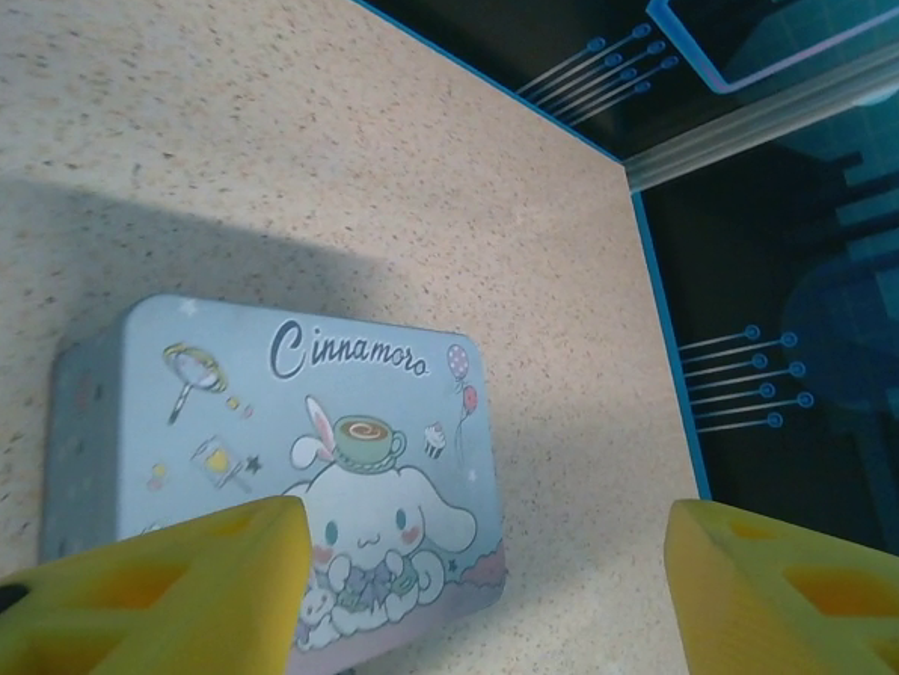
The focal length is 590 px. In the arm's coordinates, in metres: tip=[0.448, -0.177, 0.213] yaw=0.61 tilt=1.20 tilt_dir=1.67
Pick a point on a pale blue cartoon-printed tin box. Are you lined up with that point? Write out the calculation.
Pale blue cartoon-printed tin box: pixel (204, 406)
Spot straight below the gripper: (44, 568)
Error right in the image: about 0.008 m
Error up in the image: about 0.047 m
Image right, in the arm's axes = (cos(yaw), sin(yaw)) = (cos(0.61), sin(0.61)) = (0.820, 0.573)
Image up, in the arm's axes = (-sin(yaw), cos(yaw)) = (-0.573, 0.820)
Move = error right * image right + error up * image up = 0.008 * (0.820, 0.573) + 0.047 * (-0.573, 0.820) = (-0.020, 0.043) m
New position = tip + move = (0.448, -0.177) + (-0.020, 0.043) = (0.428, -0.134) m
Distance to move = sqrt((-0.020)^2 + 0.043^2) = 0.047 m
Lined up (within 0.02 m)? 0.047 >= 0.02, so no
